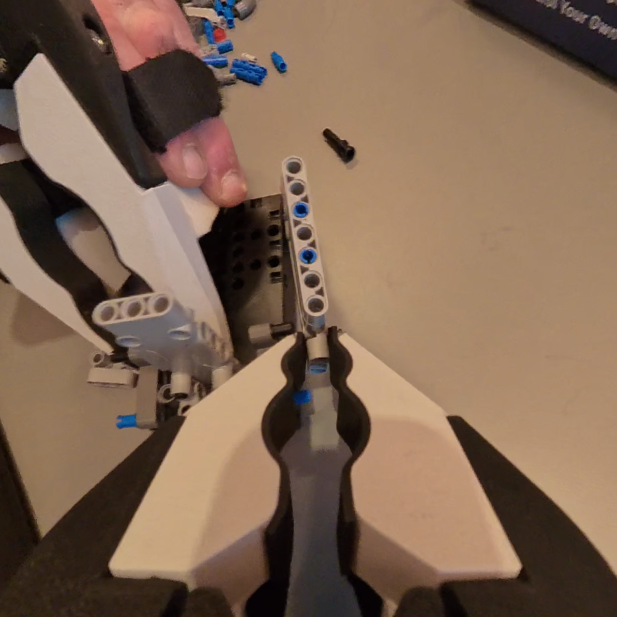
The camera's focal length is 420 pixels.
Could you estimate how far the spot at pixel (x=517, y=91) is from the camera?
It's about 22.9 centimeters away.
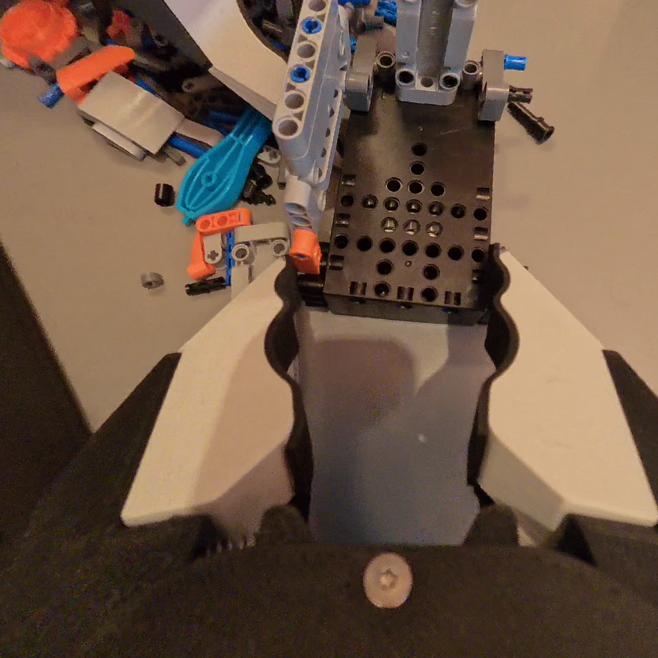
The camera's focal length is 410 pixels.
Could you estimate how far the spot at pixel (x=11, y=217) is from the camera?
It's about 22.2 centimeters away.
